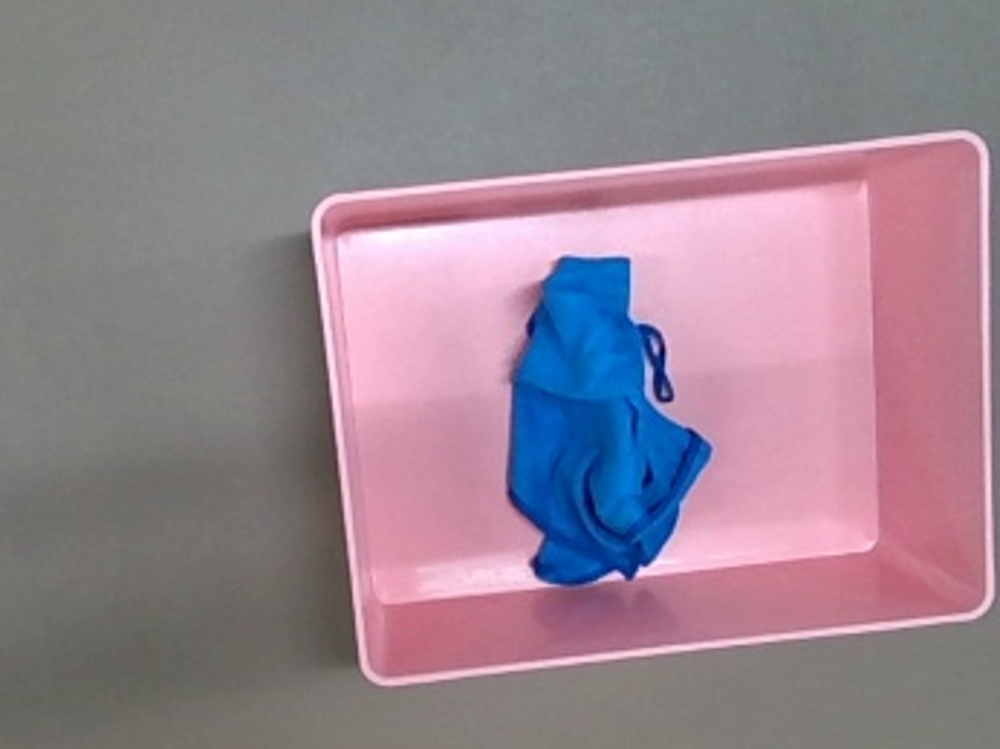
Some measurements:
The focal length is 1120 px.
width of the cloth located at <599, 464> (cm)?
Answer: Maybe 9 centimeters.
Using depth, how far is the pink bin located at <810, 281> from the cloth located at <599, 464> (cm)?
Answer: roughly 17 centimeters
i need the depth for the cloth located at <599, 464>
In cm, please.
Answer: 59 centimeters or so.
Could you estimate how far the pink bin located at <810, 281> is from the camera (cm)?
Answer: Approximately 63 centimeters.
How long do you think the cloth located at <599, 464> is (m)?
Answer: About 0.17 meters, I think.
